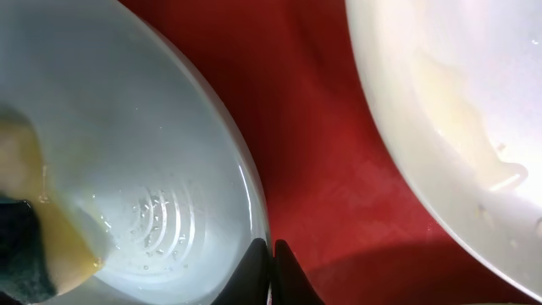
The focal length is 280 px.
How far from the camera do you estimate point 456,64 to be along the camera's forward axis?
6.9 cm

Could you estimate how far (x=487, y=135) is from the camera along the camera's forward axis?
7.3cm

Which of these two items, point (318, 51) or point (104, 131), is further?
point (104, 131)

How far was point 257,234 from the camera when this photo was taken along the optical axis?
0.112 m

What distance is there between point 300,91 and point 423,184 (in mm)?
44

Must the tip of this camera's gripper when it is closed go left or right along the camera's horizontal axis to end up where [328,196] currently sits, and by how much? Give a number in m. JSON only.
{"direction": "right", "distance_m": 0.022}

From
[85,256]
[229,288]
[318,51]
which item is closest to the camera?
[229,288]

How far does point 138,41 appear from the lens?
0.095m

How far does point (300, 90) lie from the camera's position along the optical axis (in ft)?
0.287

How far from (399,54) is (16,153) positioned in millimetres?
170

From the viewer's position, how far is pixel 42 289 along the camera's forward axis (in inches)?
5.42

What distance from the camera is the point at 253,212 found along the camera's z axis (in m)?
0.109

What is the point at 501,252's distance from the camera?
0.070 m

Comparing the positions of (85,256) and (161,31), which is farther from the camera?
(85,256)

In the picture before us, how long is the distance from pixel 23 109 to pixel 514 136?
0.608 feet

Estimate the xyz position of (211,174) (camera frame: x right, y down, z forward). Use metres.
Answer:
(-0.022, 0.009, 0.108)

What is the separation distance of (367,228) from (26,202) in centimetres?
16.4

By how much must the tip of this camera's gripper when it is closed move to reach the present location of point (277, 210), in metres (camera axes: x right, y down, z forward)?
(0.004, -0.012, 0.013)

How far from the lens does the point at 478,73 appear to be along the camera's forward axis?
6.9 centimetres

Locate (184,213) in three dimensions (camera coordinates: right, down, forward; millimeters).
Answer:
(-37, 27, 119)

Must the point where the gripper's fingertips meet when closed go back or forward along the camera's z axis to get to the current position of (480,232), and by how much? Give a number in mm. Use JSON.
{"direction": "back", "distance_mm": 23}

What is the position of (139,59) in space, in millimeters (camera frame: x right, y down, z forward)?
(-46, -33, 98)

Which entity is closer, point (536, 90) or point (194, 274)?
point (536, 90)

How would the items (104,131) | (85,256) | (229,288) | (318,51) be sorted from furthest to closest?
(85,256)
(104,131)
(318,51)
(229,288)

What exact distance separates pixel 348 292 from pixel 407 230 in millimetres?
40

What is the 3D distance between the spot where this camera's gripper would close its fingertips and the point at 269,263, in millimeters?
11

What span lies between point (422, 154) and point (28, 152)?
0.556ft
